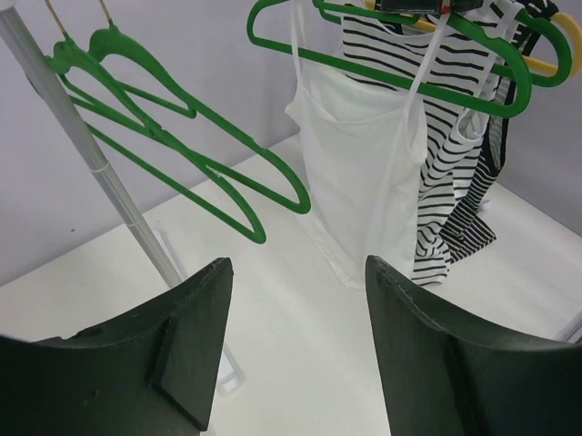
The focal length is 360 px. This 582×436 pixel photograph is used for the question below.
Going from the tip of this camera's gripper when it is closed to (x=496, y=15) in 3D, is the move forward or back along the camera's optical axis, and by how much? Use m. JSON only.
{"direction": "forward", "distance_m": 0.185}

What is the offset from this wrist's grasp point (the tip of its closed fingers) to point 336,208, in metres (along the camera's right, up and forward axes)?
(0.073, 0.038, 0.500)

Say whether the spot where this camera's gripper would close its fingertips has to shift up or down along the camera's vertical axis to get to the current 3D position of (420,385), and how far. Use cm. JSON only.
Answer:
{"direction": "down", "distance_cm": 1.9}

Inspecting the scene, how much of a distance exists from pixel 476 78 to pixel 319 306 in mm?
435

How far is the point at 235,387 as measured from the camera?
55.7cm

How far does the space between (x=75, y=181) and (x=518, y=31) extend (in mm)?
760

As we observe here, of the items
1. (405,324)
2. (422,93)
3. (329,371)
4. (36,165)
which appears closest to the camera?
(405,324)

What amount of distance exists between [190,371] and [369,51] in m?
0.454

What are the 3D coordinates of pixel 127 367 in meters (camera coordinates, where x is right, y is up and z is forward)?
(-0.029, -0.026, 0.061)

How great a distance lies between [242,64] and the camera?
73.5 cm

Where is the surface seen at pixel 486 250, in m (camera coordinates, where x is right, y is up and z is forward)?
(0.376, -0.062, 0.693)

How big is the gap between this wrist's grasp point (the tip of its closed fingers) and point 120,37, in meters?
0.294

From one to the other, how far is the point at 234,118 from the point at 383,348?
2.501ft

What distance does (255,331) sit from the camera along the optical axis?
0.625 meters

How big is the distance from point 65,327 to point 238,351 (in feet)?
1.100

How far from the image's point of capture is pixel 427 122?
50.7 centimetres

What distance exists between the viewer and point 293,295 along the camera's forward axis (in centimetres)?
66.1

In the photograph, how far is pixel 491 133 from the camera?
0.527 meters

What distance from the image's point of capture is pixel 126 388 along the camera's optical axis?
61 millimetres

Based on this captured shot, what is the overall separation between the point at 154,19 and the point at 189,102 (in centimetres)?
38.1

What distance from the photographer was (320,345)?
0.601m

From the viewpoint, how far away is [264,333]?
0.620m

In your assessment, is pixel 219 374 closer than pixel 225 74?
Yes

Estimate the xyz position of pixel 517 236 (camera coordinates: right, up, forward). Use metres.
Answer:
(0.446, -0.036, 0.706)

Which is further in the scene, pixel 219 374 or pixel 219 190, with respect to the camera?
pixel 219 190

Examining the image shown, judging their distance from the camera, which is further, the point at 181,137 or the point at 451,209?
the point at 181,137

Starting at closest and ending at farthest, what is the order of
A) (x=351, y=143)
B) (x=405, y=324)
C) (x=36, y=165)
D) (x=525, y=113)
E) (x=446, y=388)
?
(x=446, y=388) < (x=405, y=324) < (x=351, y=143) < (x=36, y=165) < (x=525, y=113)
